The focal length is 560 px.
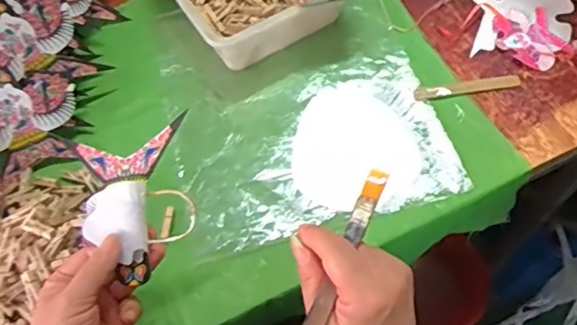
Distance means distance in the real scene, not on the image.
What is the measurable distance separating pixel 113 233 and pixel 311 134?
0.869 feet

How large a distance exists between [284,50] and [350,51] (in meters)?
0.081

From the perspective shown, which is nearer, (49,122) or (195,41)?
(49,122)

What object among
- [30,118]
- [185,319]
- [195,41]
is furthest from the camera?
[195,41]

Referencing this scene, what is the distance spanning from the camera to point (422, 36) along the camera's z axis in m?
0.687

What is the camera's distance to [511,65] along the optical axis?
0.660 m

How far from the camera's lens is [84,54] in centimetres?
67.1

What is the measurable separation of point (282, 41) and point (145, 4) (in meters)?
0.205

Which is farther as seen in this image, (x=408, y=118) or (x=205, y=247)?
(x=408, y=118)

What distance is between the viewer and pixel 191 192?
0.598 m

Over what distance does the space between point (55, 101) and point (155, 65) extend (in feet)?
0.413

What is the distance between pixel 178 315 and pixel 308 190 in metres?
0.179

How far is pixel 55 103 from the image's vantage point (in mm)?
612

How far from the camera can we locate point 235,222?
57.5cm

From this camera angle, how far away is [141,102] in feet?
2.158

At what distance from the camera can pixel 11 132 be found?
60.1cm

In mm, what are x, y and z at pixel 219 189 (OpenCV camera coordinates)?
(-73, 28, 595)

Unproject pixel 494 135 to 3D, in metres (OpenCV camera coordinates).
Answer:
(0.225, -0.029, 0.613)

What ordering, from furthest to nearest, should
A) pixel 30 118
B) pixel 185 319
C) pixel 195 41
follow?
pixel 195 41, pixel 30 118, pixel 185 319

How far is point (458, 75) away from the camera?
25.77 inches

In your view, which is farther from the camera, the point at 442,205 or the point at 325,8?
the point at 325,8

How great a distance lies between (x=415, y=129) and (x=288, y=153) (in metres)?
0.143

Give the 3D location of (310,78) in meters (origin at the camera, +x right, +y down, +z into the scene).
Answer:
(0.026, -0.100, 0.664)
